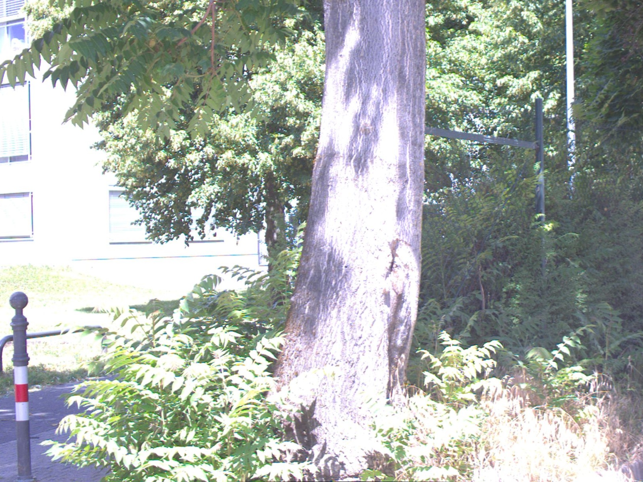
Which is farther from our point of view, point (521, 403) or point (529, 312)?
point (529, 312)

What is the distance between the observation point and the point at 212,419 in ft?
19.6

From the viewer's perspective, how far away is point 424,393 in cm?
716

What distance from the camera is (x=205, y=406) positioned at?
5863 millimetres

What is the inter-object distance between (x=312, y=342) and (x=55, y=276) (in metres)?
28.5

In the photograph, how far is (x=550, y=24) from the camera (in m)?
20.4

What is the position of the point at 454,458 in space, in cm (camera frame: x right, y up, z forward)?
(58, -94, 602)

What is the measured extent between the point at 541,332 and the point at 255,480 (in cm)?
320

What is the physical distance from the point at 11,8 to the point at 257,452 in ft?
118

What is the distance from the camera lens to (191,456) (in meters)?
5.99

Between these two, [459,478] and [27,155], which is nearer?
[459,478]

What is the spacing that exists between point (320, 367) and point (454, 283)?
2474 mm

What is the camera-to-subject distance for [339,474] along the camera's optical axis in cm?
596

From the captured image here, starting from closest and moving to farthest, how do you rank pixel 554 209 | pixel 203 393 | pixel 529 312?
pixel 203 393 < pixel 529 312 < pixel 554 209

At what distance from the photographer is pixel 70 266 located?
120 ft

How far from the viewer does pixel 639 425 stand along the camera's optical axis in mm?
8175

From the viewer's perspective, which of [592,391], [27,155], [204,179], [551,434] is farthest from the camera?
[27,155]

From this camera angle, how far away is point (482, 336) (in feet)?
28.2

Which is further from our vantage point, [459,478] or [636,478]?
[636,478]

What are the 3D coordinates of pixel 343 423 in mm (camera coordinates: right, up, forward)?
(94, -787, 5994)

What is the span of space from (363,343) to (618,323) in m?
2.91

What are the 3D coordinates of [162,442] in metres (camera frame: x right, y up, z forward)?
(-0.70, -0.88, 6.08)

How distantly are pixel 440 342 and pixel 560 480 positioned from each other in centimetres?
122
